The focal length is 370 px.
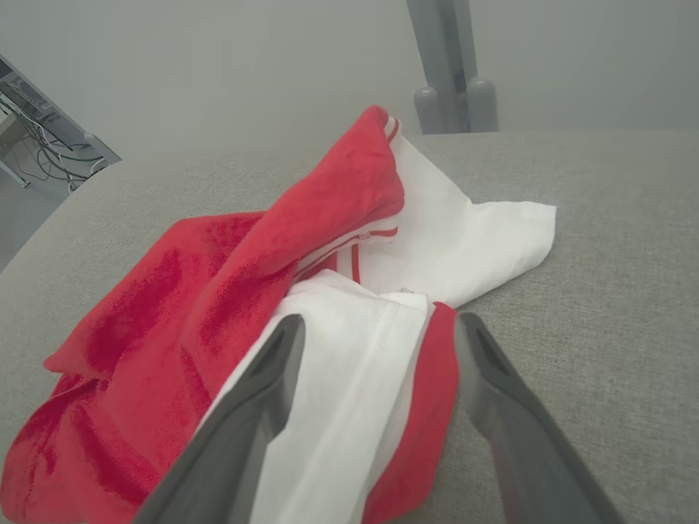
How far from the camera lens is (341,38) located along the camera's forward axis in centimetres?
52.1

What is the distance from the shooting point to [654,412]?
0.440 feet

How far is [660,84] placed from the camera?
0.407m

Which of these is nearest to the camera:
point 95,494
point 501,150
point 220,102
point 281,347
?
point 281,347

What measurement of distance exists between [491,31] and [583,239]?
1.234 ft

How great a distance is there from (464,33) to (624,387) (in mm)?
468

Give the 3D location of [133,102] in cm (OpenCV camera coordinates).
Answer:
(-46.5, -34.4, 82.1)

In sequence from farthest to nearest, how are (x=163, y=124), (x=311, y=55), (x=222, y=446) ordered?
(x=163, y=124)
(x=311, y=55)
(x=222, y=446)

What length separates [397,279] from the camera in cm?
17.8

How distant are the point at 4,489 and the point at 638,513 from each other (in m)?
0.319

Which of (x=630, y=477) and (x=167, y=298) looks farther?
(x=167, y=298)

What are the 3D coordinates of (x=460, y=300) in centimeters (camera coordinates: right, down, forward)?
(5.4, 1.9, 18.0)

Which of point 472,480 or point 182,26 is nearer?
point 472,480

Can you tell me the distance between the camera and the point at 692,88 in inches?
15.46

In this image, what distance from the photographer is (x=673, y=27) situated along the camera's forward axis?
356 millimetres

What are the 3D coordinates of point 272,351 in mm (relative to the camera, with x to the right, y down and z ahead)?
(-18, 21, 89)

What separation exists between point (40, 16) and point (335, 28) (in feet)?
1.945

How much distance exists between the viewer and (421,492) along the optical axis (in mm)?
138

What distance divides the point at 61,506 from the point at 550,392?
0.840 feet

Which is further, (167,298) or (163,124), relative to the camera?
(163,124)

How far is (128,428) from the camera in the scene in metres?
0.188

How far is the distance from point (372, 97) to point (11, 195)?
58.76 inches

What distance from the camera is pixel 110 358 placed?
218 millimetres
